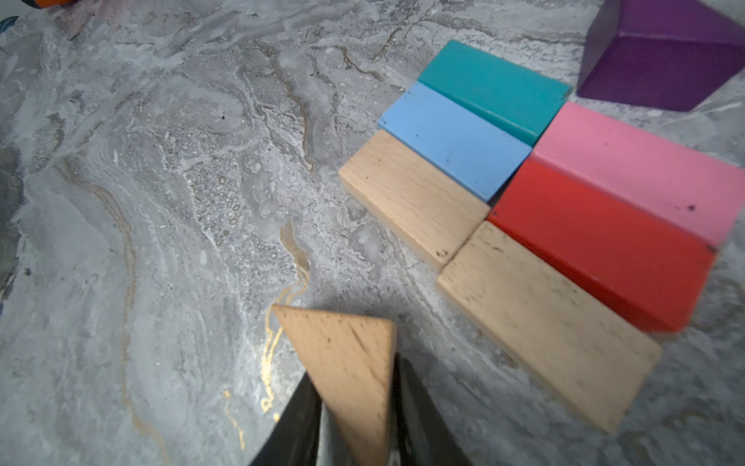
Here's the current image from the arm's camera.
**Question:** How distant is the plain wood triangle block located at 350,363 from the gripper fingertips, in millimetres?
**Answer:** 21

